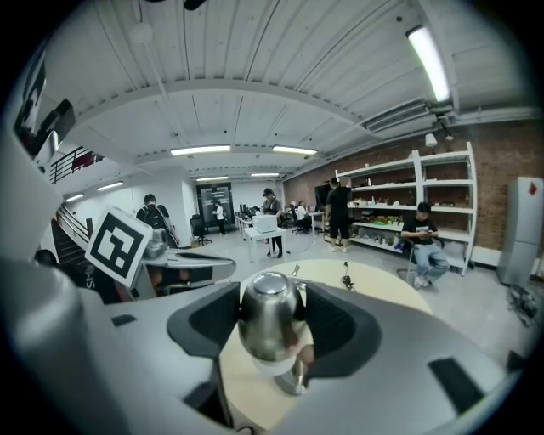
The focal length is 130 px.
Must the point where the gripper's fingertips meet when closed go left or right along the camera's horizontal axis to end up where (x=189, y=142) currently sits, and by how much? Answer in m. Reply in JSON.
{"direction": "left", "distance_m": 1.874}

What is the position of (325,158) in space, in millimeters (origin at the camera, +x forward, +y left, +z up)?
(3834, -1691, 2014)

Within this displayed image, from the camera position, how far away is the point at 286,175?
5434 mm

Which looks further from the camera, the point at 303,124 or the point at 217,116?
the point at 303,124

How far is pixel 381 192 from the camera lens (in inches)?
96.86

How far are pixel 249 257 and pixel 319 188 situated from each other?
3121 millimetres

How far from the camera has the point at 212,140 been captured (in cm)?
246.0

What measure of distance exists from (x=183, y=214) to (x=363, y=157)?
5523mm

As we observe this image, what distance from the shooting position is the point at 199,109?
145.2cm

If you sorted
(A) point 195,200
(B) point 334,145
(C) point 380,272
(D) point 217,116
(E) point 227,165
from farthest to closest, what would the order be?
(A) point 195,200 → (E) point 227,165 → (B) point 334,145 → (D) point 217,116 → (C) point 380,272

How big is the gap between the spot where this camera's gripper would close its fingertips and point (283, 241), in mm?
1982

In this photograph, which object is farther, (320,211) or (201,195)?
(201,195)

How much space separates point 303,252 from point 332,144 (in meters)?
3.04

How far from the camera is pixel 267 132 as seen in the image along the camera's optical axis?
251.0cm

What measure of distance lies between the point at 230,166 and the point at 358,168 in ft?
13.69

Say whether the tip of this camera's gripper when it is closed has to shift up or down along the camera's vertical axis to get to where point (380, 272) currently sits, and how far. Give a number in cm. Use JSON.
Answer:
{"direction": "down", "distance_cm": 27.6}

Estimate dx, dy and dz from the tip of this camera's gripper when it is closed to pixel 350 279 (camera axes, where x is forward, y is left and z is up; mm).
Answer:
(496, -427, -280)

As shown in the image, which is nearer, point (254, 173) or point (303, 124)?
point (303, 124)

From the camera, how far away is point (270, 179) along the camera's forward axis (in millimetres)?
5616

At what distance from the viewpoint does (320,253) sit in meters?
2.67

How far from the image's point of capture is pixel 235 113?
174.2cm

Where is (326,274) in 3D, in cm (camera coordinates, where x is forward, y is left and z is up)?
(72.5, -32.8, -34.5)

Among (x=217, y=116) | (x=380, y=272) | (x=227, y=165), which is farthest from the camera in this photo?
(x=227, y=165)

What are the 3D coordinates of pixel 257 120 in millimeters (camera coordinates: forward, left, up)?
(2018, 311, 1840)

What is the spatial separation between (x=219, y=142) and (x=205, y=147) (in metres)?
0.72

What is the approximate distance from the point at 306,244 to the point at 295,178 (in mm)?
3343

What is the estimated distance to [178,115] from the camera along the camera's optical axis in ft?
4.73
